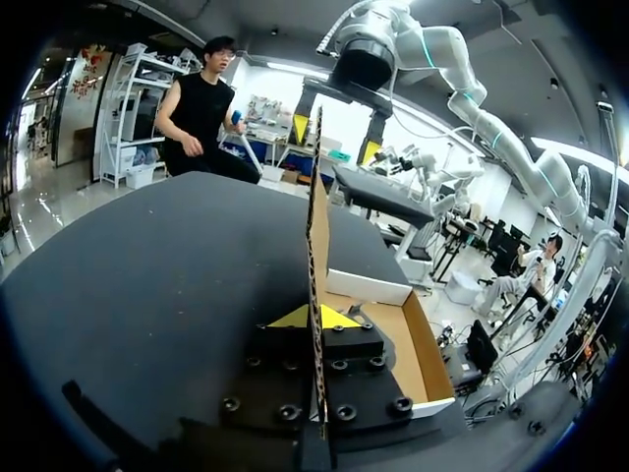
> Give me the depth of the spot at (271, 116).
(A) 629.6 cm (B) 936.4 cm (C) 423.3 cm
(C) 423.3 cm
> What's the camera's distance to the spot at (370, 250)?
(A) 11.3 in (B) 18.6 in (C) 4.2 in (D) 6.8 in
(B) 18.6 in
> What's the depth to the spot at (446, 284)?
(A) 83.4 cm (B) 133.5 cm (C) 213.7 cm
(C) 213.7 cm
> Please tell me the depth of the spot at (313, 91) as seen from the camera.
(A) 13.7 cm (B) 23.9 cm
(B) 23.9 cm
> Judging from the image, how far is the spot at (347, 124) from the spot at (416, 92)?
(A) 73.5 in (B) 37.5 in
(A) 73.5 in
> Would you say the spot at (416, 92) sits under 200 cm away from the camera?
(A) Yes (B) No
(B) No
